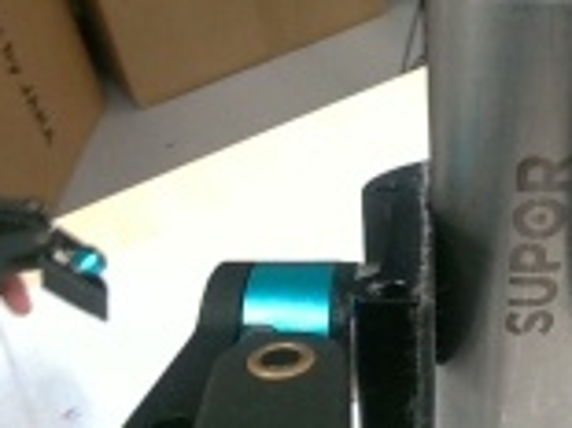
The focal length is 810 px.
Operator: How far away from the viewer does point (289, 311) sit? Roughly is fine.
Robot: 8 cm
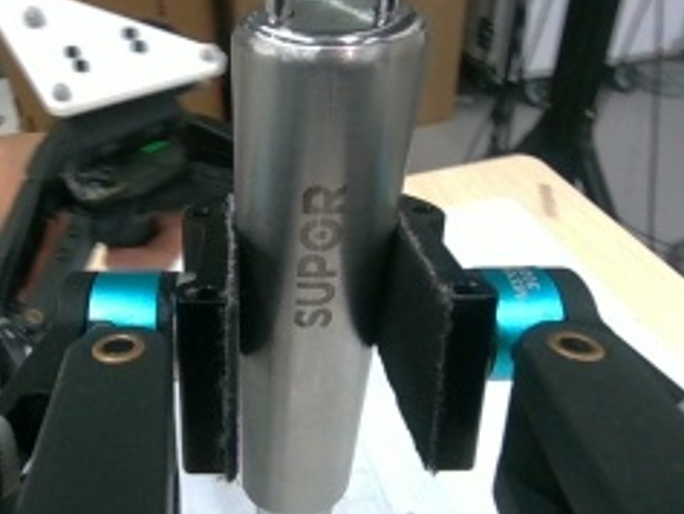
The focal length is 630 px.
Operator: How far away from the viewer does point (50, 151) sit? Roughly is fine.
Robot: 22 cm
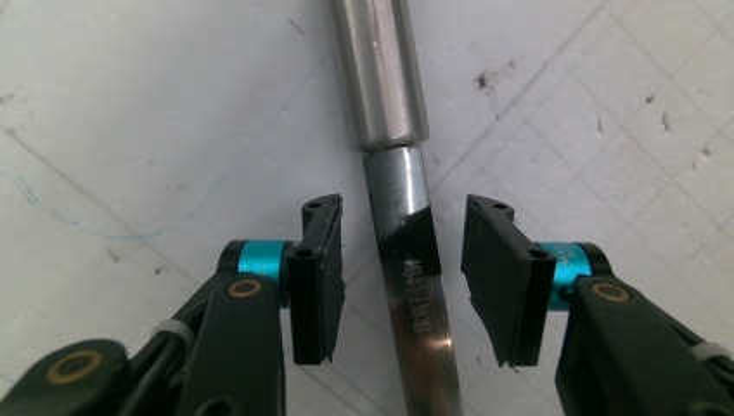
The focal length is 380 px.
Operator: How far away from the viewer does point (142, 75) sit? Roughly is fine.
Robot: 11 cm
